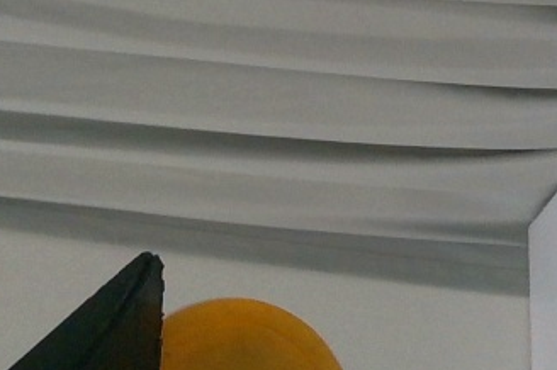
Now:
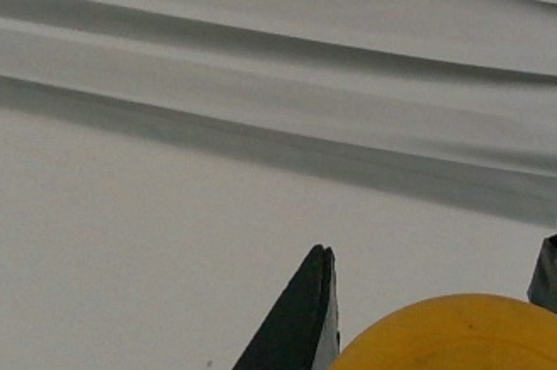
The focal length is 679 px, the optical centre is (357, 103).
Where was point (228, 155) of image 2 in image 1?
[181, 250]
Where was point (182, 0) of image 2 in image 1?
[123, 106]
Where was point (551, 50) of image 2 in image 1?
[469, 125]
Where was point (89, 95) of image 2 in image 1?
[41, 202]
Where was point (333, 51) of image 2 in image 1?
[270, 142]
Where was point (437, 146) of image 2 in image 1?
[383, 224]
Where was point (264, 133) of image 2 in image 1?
[215, 225]
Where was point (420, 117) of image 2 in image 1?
[362, 198]
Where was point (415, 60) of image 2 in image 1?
[347, 144]
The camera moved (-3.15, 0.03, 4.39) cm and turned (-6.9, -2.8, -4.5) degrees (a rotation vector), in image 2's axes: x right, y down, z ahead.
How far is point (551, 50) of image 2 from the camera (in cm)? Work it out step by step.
In image 1: (469, 125)
Lens distortion: small
Corrected for the turn = (469, 125) rotated by (6.9, 2.8, 4.5) degrees = (505, 53)
Shift in x = 505 − 551 = -46 px
Pixels from centre = 505 − 357 = 148 px
Depth = (focal length × move right − pixels from centre × move ahead) ÷ shift = (679 × (-3.15) − 148 × 4.39) ÷ (-46) = (-2138.85 − 649.72) ÷ (-46) = -2788.57 ÷ (-46) = 60.6 cm
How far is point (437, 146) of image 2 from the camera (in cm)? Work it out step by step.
In image 1: (383, 224)
Lens distortion: small
Corrected for the turn = (383, 224) rotated by (6.9, 2.8, 4.5) degrees = (409, 144)
Shift in x = 409 − 437 = -28 px
Pixels from centre = 409 − 357 = 52 px
Depth = (focal length × move right − pixels from centre × move ahead) ÷ shift = (679 × (-3.15) − 52 × 4.39) ÷ (-28) = (-2138.85 − 228.28) ÷ (-28) = -2367.13 ÷ (-28) = 84.5 cm
